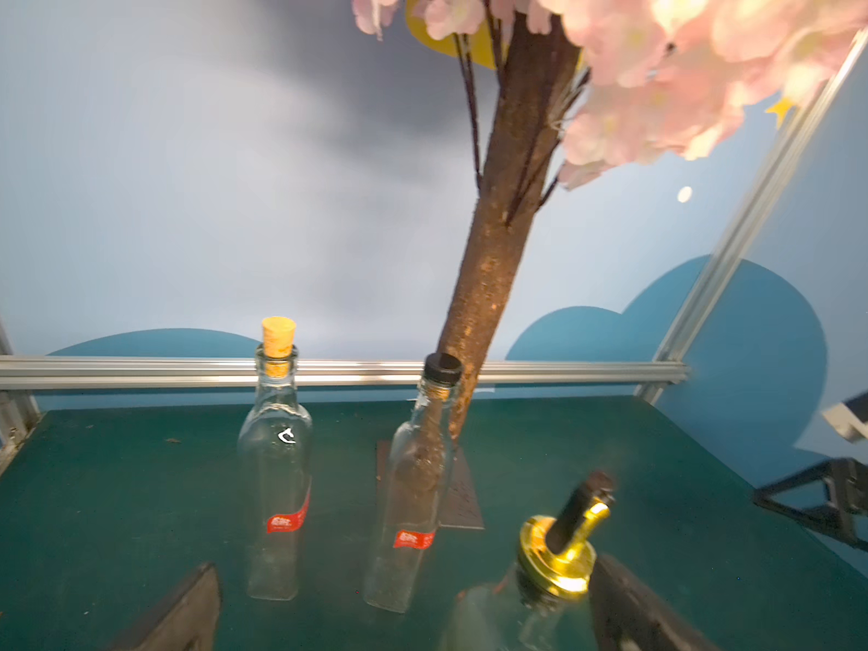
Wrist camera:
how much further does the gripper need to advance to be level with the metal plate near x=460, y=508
28.9 centimeters
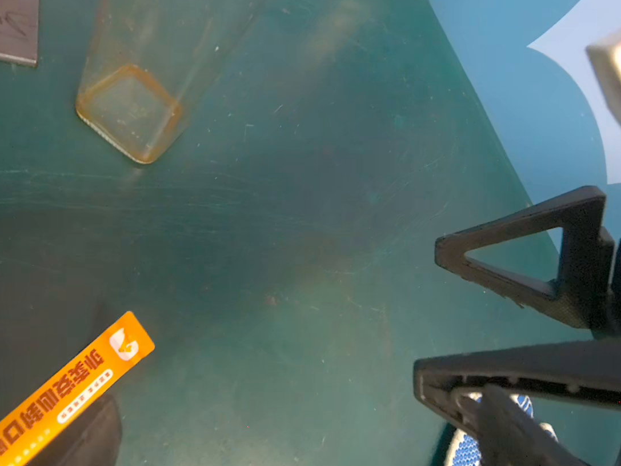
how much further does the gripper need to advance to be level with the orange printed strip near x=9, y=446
2.4 centimeters
